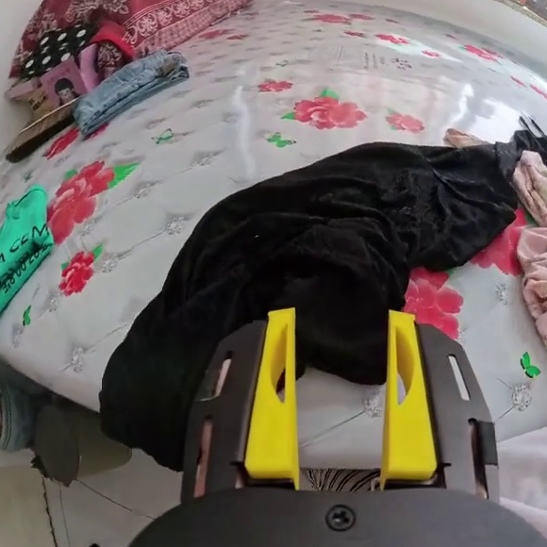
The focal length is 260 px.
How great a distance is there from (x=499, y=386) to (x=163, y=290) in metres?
0.445

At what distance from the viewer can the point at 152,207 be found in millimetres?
452

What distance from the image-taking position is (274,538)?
3.7 centimetres

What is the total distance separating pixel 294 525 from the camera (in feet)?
0.128

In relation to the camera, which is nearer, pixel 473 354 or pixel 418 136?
pixel 473 354

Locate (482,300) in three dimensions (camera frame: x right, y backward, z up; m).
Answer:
(0.289, -0.289, -0.030)

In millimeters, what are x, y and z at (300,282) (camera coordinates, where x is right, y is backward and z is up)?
(27, -269, -9)

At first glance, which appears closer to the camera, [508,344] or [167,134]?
[508,344]

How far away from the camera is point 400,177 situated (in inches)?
15.96

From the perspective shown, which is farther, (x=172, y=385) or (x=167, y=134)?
(x=167, y=134)

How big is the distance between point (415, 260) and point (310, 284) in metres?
0.166

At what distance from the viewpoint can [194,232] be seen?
0.357 meters

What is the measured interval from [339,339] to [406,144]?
1.408ft

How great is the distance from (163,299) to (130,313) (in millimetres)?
90

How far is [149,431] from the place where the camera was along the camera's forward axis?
0.243m

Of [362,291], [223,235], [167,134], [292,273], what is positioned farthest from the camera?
[167,134]

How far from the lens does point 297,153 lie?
1.545ft

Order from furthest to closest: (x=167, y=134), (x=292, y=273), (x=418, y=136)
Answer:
1. (x=167, y=134)
2. (x=418, y=136)
3. (x=292, y=273)

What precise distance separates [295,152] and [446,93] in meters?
0.569

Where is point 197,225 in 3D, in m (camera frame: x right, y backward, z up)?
(-0.105, -0.362, 0.065)

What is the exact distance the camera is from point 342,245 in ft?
0.876

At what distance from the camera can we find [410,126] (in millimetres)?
494

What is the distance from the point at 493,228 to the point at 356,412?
354mm
